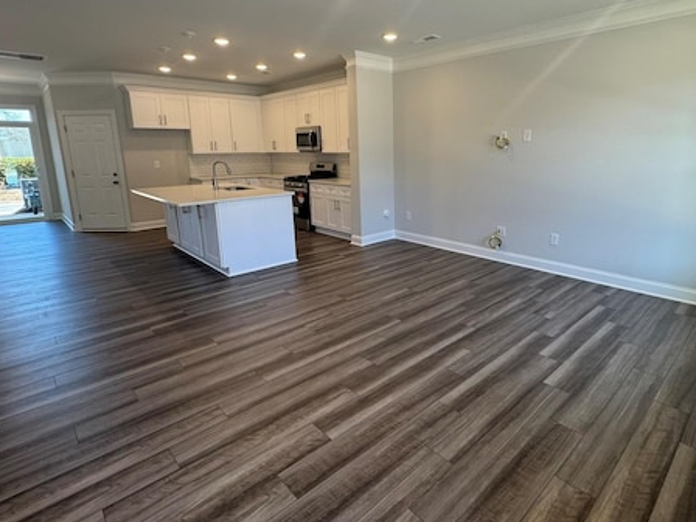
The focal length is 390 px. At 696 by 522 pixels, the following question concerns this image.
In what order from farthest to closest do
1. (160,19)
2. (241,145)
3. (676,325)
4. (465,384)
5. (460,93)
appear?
(241,145) → (460,93) → (160,19) → (676,325) → (465,384)

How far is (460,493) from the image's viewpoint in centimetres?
172

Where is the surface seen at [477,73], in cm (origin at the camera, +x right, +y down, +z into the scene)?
(159, -228, 438)

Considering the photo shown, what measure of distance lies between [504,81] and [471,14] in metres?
0.99

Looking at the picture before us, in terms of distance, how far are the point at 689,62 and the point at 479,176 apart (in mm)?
2318

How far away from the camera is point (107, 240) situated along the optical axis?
688 centimetres

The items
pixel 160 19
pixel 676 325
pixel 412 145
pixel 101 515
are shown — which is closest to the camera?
pixel 101 515

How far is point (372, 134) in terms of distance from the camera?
215 inches

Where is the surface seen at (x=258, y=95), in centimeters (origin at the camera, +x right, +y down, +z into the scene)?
(-174, -340, 799)

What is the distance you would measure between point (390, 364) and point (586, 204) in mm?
2718

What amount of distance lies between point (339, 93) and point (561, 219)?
3.83 meters

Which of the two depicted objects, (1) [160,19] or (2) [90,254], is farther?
(2) [90,254]

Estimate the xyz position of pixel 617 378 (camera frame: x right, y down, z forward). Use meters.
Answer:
(1.69, 0.72, 2.31)

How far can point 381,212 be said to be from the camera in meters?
5.88

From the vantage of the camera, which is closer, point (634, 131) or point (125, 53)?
point (634, 131)

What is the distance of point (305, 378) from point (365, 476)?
0.87 m

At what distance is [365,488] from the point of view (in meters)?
1.80

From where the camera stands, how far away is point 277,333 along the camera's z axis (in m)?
3.26

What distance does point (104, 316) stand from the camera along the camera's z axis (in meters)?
3.81

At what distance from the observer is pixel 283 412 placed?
2333 mm

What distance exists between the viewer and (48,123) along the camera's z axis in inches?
316

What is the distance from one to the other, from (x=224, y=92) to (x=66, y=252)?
12.4 feet

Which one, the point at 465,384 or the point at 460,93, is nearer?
the point at 465,384
